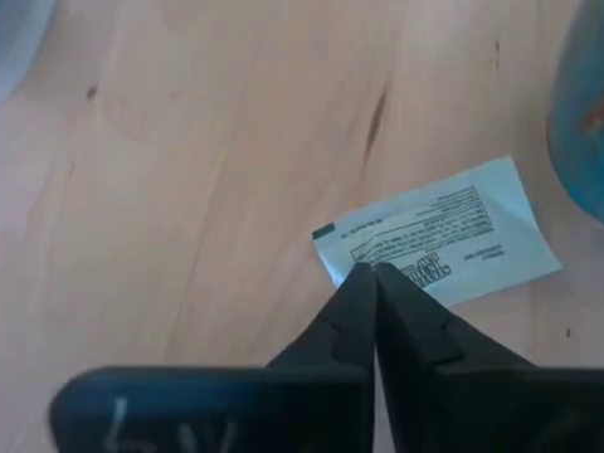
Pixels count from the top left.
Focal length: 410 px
Estimate how far from the lens the spot at pixel x=283, y=403 is.
[A] 34 mm [B] 18 mm
Answer:
[A]
What is the depth value of the spot at pixel x=349, y=342?
[A] 66 mm [B] 135 mm [C] 194 mm [D] 95 mm
Answer:
[A]
closer one? the spot at pixel x=418, y=357 / the spot at pixel x=261, y=384
[A] the spot at pixel x=418, y=357 [B] the spot at pixel x=261, y=384
Answer:
[B]
How far is the spot at pixel x=342, y=326 from where the picture was taken?
[A] 72 mm [B] 37 mm
Answer:
[A]
Pick the nearer of the spot at pixel x=258, y=395 and the spot at pixel x=308, y=331.
[A] the spot at pixel x=308, y=331 [B] the spot at pixel x=258, y=395
Answer:
[B]
Kindly provide the distance between the spot at pixel x=418, y=357 and the spot at pixel x=283, y=403.
[A] 37 mm [B] 20 mm
Answer:
[A]
Distance of the spot at pixel x=349, y=342 relative to the spot at pixel x=261, y=384?
[A] 72 mm [B] 50 mm [C] 106 mm [D] 34 mm
Answer:
[D]
